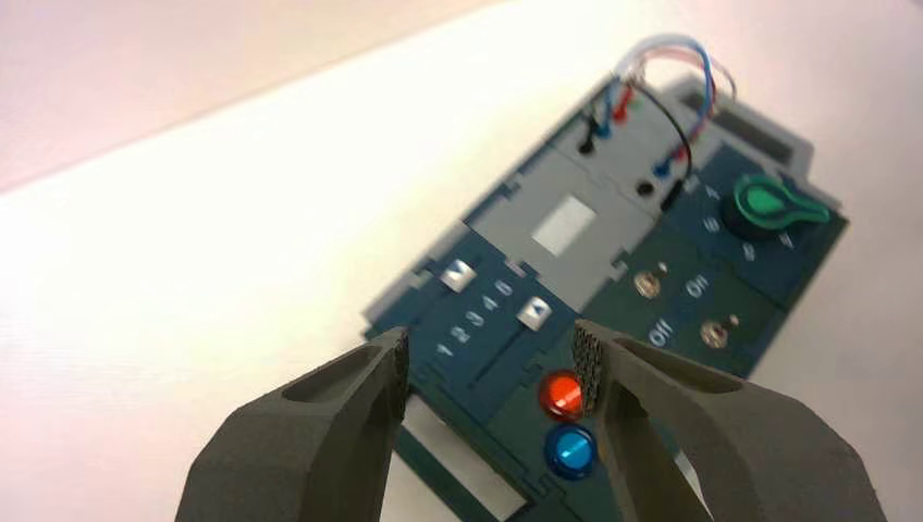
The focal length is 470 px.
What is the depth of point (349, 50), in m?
0.528
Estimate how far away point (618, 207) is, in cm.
35.7
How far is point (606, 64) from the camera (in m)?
0.535
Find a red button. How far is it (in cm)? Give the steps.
Location: (562, 395)
Edge pixels: (562, 370), (562, 419)
Span in the image = 419 − 370 = 49 px
True span ≈ 3.0 cm
Distance from the camera = focal length × true span / span in the image = 470 × 3.0 / 49 = 28.8 cm
